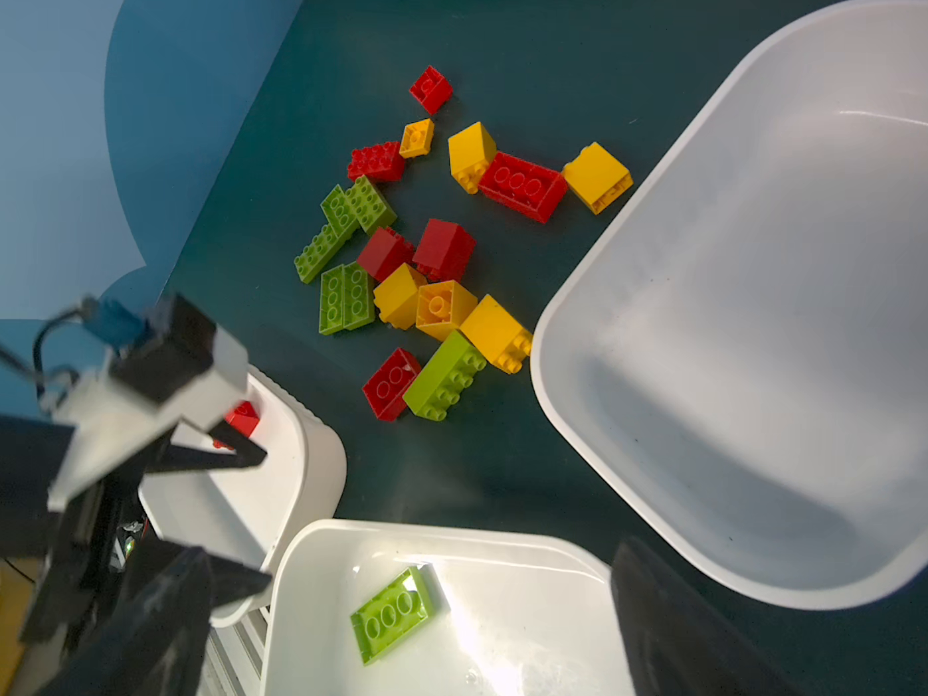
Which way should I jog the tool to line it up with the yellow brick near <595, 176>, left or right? Right.
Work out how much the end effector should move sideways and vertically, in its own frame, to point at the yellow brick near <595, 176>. 141 mm right, then 25 mm up.
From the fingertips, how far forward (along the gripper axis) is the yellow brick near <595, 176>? Around 260 mm.
